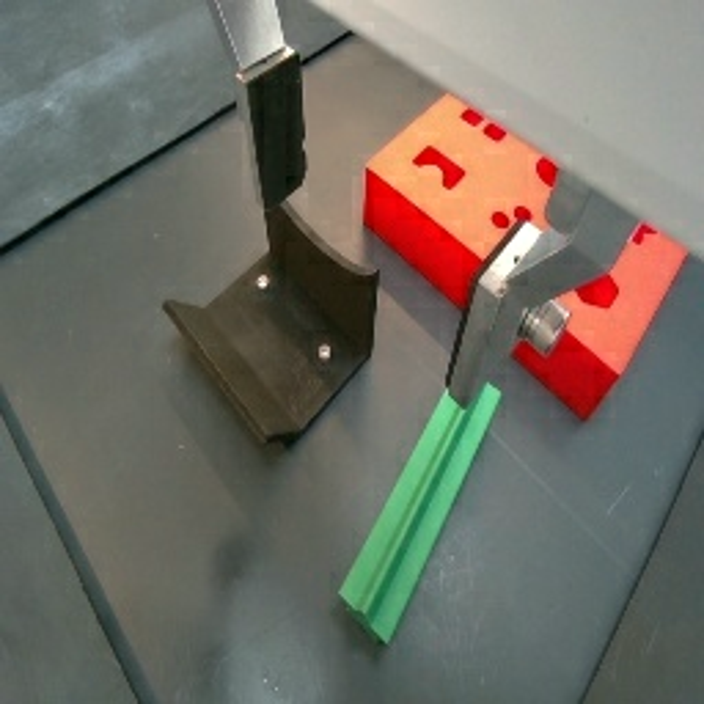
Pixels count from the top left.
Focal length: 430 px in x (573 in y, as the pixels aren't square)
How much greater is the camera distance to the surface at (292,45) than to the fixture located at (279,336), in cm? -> 17.4
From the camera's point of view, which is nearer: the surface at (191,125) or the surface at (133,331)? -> surface at (133,331)
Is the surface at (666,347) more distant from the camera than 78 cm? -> no
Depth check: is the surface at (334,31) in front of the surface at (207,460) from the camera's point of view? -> no
